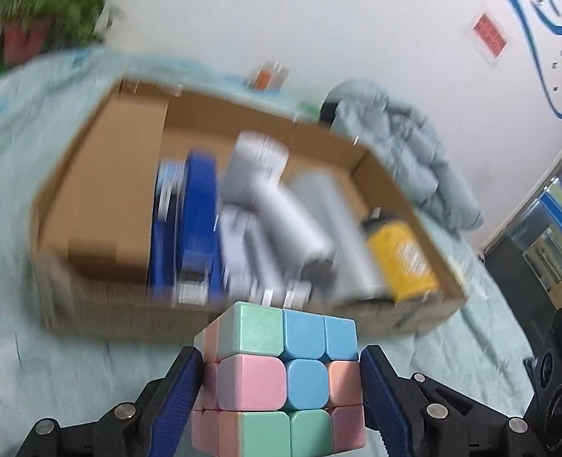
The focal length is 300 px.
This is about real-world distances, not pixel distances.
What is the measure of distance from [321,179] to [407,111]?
1.640ft

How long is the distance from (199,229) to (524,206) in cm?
276.2

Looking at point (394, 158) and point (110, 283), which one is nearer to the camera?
point (110, 283)

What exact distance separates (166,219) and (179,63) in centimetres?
73.1

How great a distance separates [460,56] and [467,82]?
0.501 ft

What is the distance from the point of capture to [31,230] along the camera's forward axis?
0.143 meters

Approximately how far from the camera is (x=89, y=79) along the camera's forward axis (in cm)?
49.9

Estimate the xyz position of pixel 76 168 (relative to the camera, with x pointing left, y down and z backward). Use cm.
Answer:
(16.7, -5.6, -20.3)

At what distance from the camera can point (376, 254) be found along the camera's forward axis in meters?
0.302

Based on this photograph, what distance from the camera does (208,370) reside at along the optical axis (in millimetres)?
99

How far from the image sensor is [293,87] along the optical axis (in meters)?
0.992

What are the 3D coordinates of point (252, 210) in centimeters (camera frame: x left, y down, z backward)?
(2.7, -1.7, -28.9)

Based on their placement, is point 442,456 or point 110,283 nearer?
point 442,456

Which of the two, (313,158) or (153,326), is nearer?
(153,326)

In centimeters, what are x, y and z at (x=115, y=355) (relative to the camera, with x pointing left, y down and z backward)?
(12.1, 8.8, -18.0)

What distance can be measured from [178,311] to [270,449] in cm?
12.8

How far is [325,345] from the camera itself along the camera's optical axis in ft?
0.344

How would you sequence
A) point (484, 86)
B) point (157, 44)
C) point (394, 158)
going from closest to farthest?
point (394, 158) < point (157, 44) < point (484, 86)

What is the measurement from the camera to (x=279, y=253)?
0.245m

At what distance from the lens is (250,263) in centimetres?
24.5

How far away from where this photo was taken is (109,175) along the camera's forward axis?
0.215 m

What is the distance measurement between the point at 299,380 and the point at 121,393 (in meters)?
0.147

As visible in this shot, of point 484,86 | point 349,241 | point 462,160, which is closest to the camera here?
point 349,241
